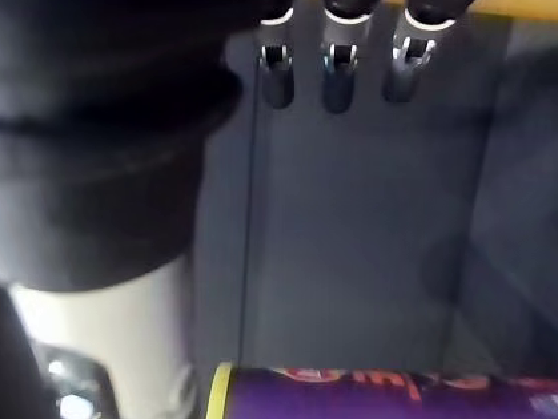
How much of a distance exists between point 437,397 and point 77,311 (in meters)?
0.182

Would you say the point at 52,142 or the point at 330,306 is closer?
the point at 52,142

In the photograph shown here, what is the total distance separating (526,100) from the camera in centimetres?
27.2

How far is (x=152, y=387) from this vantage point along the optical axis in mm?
80

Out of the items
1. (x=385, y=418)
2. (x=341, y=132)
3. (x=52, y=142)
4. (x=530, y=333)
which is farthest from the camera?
(x=341, y=132)

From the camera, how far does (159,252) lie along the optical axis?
0.209 feet

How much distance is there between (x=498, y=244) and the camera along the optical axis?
0.304m

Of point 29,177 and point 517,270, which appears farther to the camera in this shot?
point 517,270

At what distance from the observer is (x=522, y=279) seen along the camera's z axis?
275mm

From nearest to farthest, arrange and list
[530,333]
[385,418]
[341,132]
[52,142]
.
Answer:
[52,142] < [385,418] < [530,333] < [341,132]

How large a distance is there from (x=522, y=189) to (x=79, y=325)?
29.3 centimetres

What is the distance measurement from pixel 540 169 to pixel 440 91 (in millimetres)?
98

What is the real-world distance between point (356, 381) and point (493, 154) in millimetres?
214

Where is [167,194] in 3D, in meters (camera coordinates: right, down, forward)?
(-0.016, -0.002, 0.059)

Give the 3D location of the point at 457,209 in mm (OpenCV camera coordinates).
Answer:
(154, 0, 345)

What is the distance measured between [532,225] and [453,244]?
3.61 inches

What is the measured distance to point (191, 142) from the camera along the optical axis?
5.6 centimetres

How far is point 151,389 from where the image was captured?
80 millimetres

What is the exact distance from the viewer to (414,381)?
203 millimetres

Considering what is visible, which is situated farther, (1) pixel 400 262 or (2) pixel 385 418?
(1) pixel 400 262

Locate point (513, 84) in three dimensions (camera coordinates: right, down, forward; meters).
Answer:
(0.173, -0.093, 0.289)

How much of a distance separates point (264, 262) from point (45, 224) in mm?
326

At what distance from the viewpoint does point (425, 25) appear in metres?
0.111
